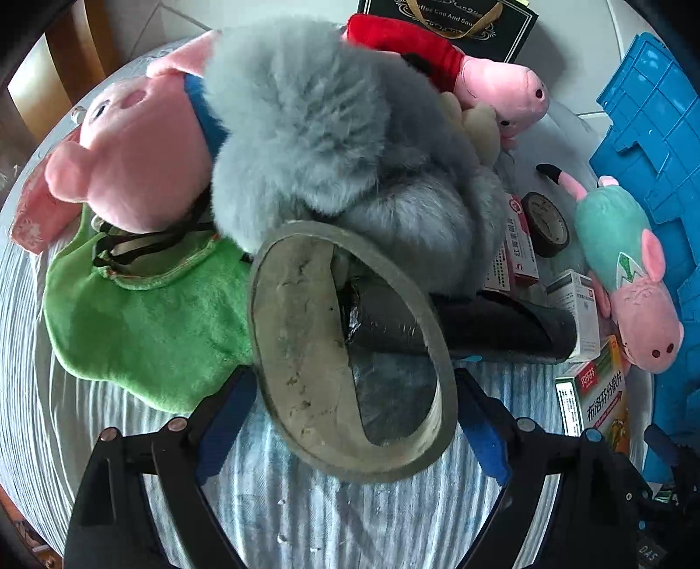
the spot at pixel (169, 392) compared to the spot at pixel (241, 161), nearer: the spot at pixel (241, 161)
depth reading for the spot at pixel (381, 468): 7.6 cm
depth reading for the spot at pixel (364, 517): 10.4 cm
